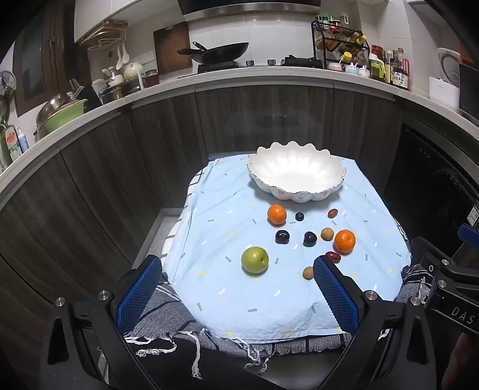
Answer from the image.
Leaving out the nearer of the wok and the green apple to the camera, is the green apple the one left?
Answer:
no
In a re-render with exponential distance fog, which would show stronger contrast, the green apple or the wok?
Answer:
the green apple
